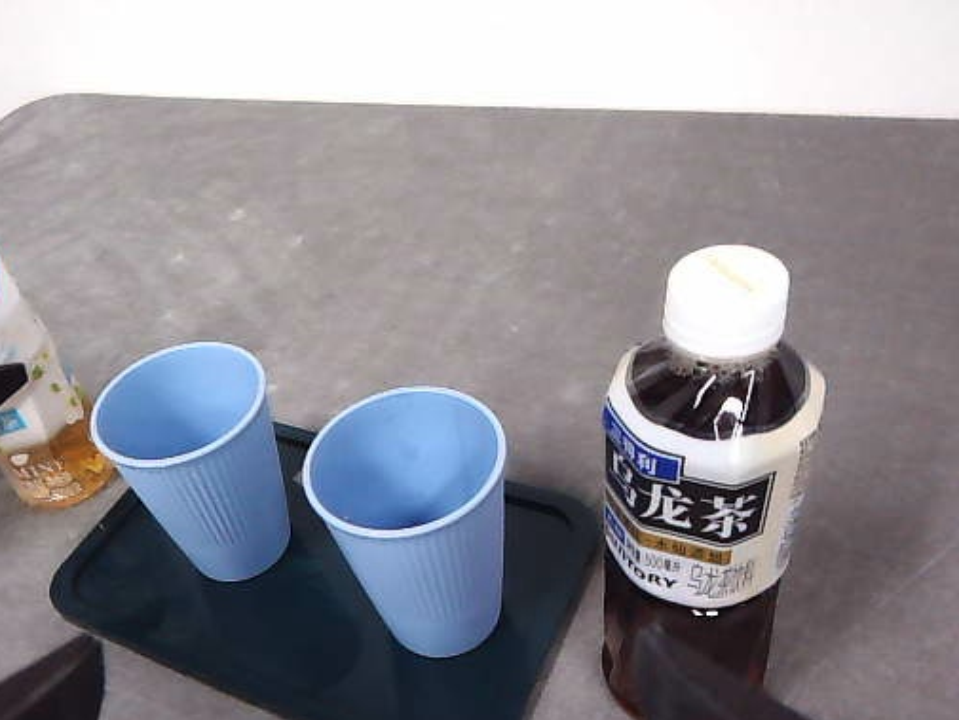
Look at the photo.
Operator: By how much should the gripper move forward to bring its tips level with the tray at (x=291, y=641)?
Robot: 10.0 in
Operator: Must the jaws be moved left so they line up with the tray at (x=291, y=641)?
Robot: yep
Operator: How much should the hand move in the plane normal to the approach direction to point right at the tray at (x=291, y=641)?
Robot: left: 1.5 in, then down: 6.5 in
